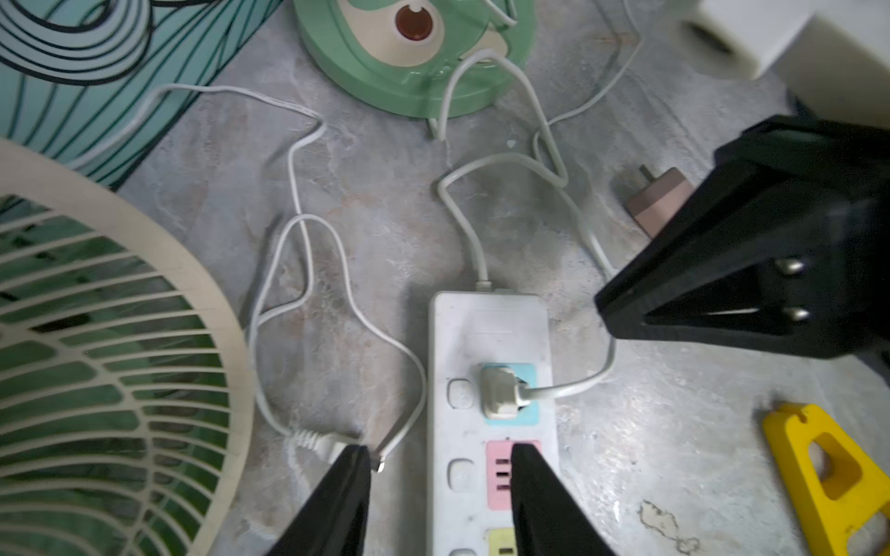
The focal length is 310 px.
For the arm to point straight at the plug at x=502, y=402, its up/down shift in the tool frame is 2.1 in down.
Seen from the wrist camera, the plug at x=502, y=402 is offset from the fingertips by 1.4 in right.
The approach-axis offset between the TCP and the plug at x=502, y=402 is 2.8 in.
